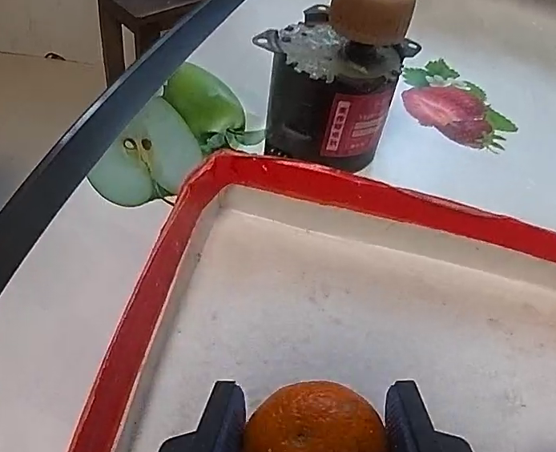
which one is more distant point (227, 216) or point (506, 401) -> Point (227, 216), by depth.
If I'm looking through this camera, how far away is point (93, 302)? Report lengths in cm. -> It's roughly 16.3 cm from the lens.
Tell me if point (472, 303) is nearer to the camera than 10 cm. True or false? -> False
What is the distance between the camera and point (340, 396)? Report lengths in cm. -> Roughly 10.6 cm.
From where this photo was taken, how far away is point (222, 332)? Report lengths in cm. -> It's 17.3 cm away.
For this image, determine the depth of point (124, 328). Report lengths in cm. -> That's 13.9 cm.
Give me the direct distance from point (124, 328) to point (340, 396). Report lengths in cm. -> I get 6.9 cm.
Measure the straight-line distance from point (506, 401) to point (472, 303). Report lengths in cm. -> About 4.4 cm.
